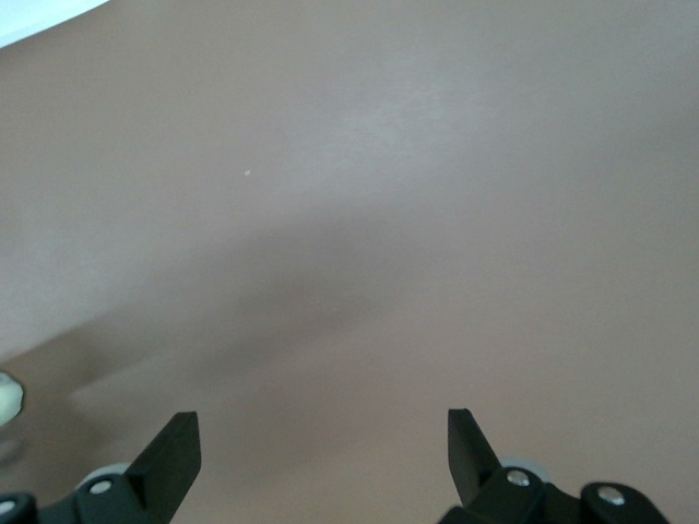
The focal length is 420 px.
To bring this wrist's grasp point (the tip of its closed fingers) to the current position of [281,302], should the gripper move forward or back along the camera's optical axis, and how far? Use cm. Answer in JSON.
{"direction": "forward", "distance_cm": 39.7}

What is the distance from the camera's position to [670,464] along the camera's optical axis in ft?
2.08

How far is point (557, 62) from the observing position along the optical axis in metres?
0.52

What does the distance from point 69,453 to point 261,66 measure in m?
0.58

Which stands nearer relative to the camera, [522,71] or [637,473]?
[522,71]

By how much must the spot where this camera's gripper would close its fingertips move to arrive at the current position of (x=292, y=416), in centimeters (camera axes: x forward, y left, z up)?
(42.6, 7.3, -15.4)

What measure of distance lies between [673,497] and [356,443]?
19.59 inches

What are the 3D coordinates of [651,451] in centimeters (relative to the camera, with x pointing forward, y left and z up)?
(62.8, -44.9, -28.2)

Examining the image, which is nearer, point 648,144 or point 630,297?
point 648,144

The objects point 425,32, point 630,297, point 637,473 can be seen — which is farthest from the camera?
point 637,473

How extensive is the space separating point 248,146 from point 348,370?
1.060ft

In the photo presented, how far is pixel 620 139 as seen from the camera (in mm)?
542

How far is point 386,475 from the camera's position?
61.3cm

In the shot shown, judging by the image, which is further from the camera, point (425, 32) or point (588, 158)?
point (588, 158)

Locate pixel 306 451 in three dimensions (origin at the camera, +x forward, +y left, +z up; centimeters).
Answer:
(60.0, 6.5, -26.8)

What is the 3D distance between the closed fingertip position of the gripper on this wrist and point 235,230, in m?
0.42

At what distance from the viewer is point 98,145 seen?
51.6 centimetres

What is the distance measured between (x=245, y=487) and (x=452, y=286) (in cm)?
41.3

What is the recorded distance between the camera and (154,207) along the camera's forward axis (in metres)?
0.53

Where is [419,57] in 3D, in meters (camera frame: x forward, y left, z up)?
(0.515, -0.083, 0.253)

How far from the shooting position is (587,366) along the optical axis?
59.8 cm

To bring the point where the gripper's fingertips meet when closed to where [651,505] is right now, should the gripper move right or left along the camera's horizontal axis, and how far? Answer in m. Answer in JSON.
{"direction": "right", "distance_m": 0.076}

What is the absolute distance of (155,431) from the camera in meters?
0.58

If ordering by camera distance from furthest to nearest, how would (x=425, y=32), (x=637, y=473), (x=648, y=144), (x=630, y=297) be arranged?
(x=637, y=473)
(x=630, y=297)
(x=648, y=144)
(x=425, y=32)

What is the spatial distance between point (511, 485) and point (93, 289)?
582mm

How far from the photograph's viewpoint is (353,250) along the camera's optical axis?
55.3 centimetres

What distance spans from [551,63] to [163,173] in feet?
1.65
